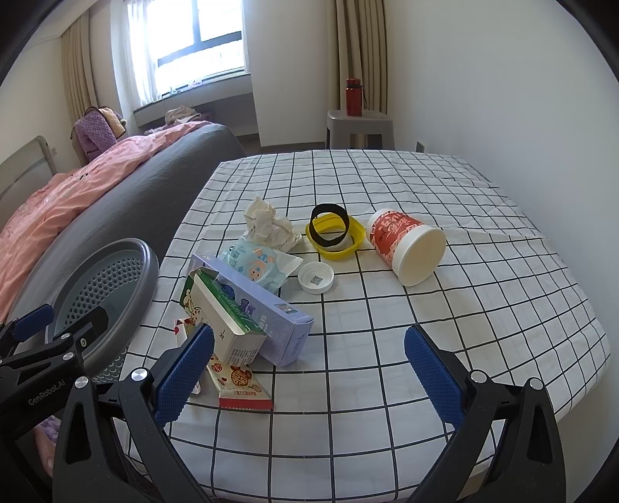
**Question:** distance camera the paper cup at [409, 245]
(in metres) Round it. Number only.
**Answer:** 0.22

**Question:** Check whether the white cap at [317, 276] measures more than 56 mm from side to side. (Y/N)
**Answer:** N

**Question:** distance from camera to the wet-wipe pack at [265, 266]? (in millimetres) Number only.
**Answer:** 249

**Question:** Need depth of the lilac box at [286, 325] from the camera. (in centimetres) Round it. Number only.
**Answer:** 18

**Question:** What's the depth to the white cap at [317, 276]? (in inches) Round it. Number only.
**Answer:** 11

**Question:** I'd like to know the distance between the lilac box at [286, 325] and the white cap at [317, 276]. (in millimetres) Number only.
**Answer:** 106

